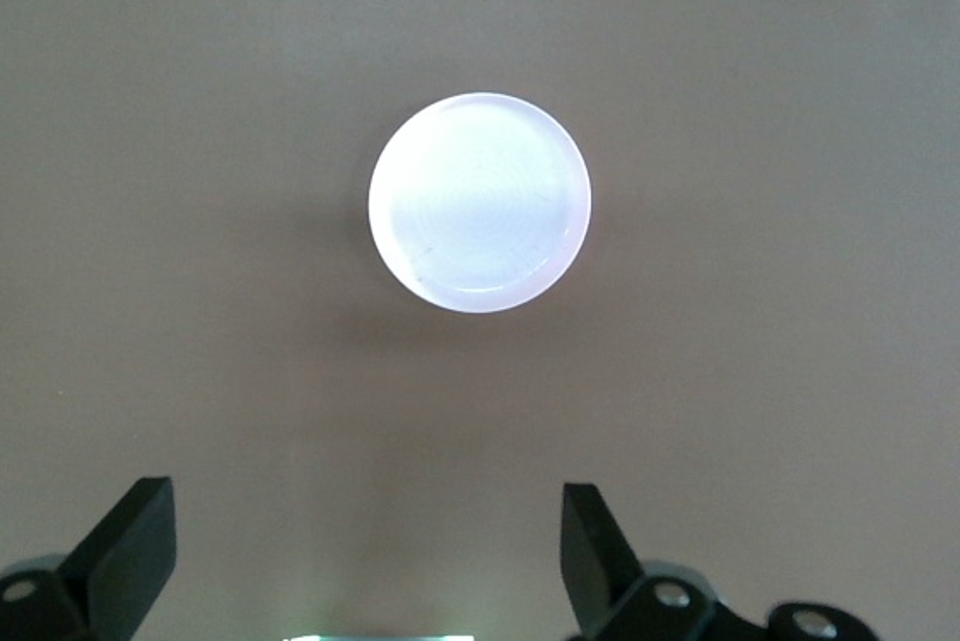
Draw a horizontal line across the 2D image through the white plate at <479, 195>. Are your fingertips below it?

yes

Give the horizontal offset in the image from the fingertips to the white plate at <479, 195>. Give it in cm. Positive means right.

+6.7

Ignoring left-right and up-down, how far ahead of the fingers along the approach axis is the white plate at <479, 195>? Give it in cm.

40.8

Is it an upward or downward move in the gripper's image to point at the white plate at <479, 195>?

up

